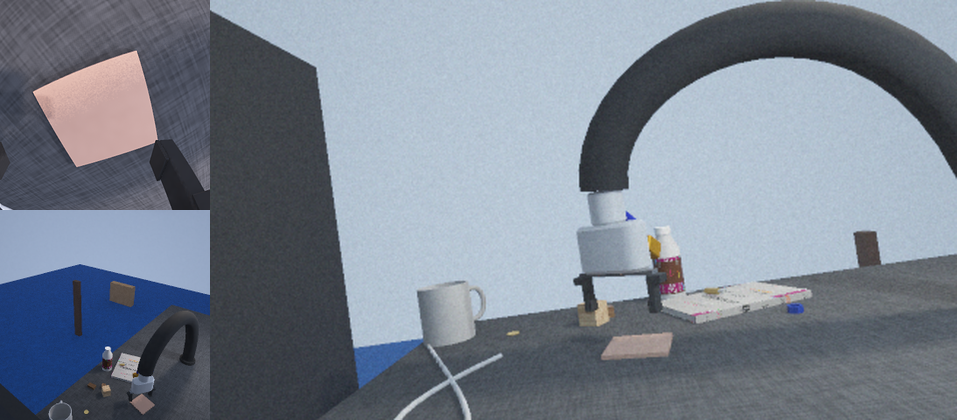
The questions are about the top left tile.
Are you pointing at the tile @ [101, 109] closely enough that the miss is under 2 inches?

Yes.

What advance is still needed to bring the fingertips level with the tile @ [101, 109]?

The gripper's remaining advance to be level with the tile @ [101, 109] is 4 centimeters.

